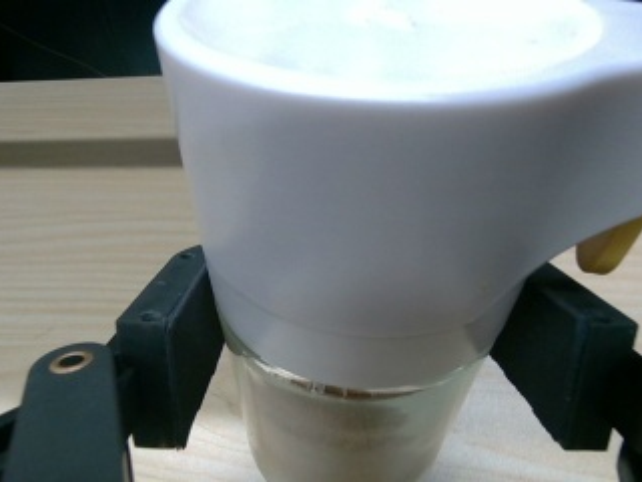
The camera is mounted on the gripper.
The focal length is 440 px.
deeper object, the point at (25, 119) vs the point at (586, 392): point at (25, 119)
the point at (137, 268) camera depth (millimeters): 227
the point at (139, 266) vs the point at (612, 352) farther: point at (139, 266)
the point at (49, 123) depth (millimeters): 366
estimated depth of the point at (37, 242) (millimeters): 251
the point at (49, 123) ↔ the point at (139, 266) distance (millimeters): 224
